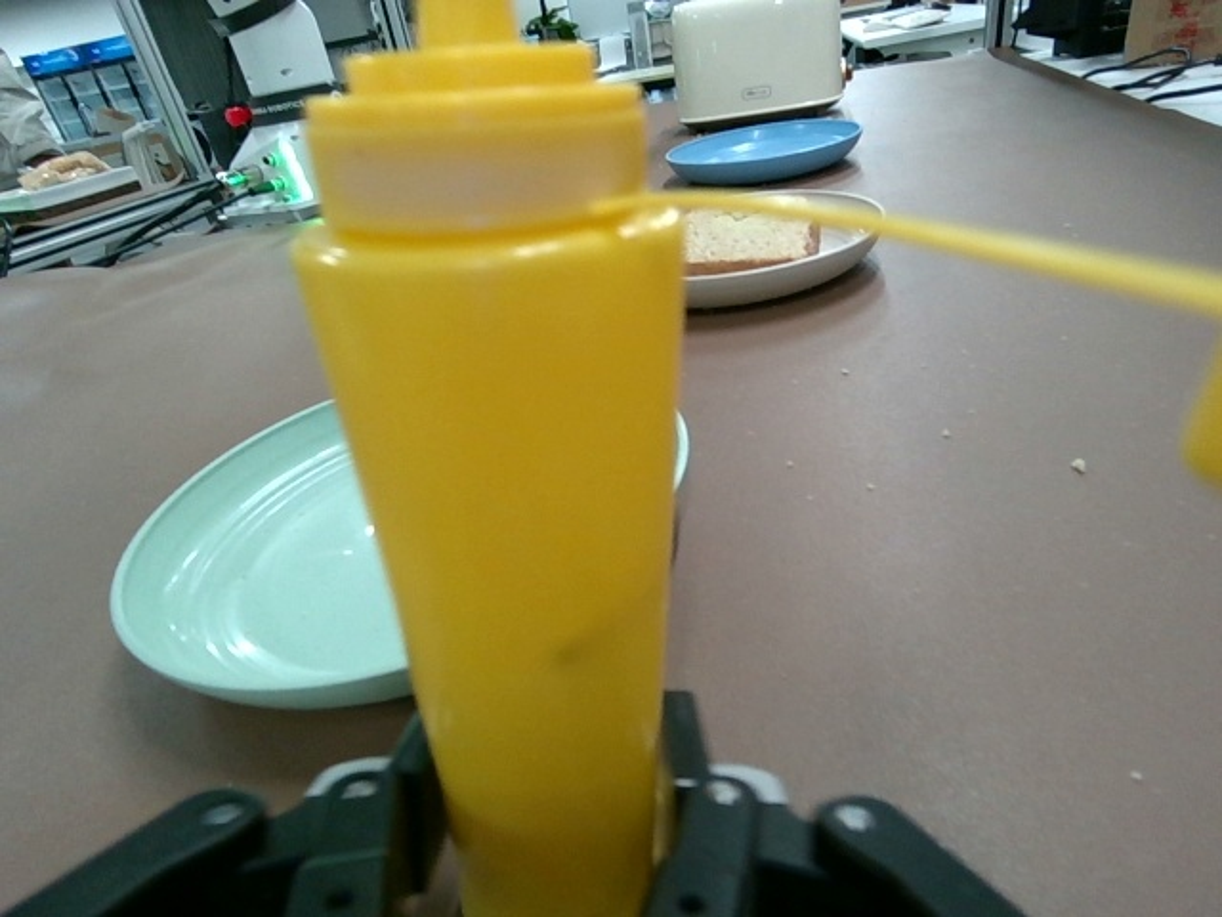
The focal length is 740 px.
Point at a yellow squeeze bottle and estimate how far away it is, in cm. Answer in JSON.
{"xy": [499, 316], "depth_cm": 6.9}
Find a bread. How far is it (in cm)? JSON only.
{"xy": [722, 243], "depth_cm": 47.1}
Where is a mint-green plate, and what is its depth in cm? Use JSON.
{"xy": [249, 593], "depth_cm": 25.4}
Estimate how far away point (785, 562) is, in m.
0.233
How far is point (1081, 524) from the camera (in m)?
0.226
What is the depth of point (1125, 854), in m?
0.143
